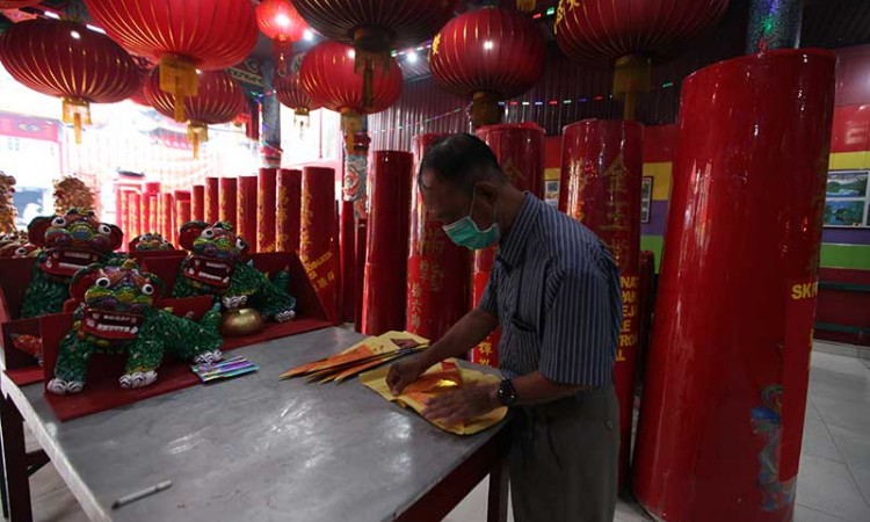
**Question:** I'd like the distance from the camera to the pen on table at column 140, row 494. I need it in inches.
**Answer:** 37.3 in

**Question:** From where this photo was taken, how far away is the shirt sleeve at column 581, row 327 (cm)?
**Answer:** 109.2 cm

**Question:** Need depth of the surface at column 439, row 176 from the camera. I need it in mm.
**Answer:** 1181 mm

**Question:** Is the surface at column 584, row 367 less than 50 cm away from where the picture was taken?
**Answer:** no

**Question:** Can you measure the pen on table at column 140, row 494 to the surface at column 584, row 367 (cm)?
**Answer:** 93.0 cm

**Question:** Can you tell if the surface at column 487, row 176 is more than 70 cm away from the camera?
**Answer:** yes

